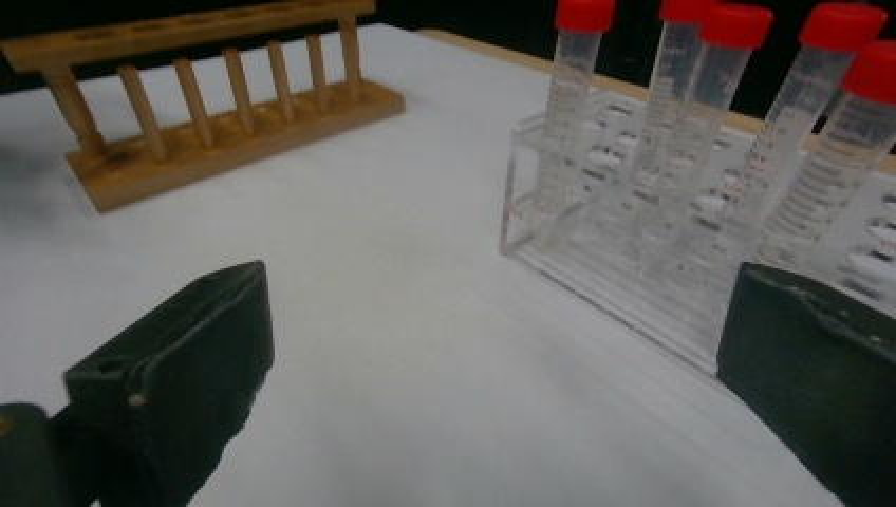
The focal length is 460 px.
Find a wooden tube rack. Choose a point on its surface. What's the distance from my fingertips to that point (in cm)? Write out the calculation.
Where the fingertips would meet: pixel (483, 279), depth ~ 11.2 cm
Wooden tube rack: pixel (132, 167), depth ~ 29.1 cm
Ahead = object depth - fingertip depth = 29.1 - 11.2 = 17.9 cm
Right of the fingertips ~ -21.0 cm
Down from the fingertips ~ -6.1 cm
Straight-line distance = sqrt(ahead**2 + right**2 + down**2) = sqrt(17.9**2 + (-21.0)**2 + (-6.1)**2) = 28.3 cm
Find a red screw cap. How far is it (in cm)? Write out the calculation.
Position in the image: (869, 79)
Opposite edges: (868, 45), (868, 98)
Apparent size = 98 - 45 = 53 px
Real size ~ 1.4 cm
Depth = focal length * real size / apparent size = 460 * 1.4 / 53 = 12.2 cm
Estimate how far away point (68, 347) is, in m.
0.197
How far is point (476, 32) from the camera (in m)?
1.539
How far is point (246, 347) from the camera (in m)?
0.076
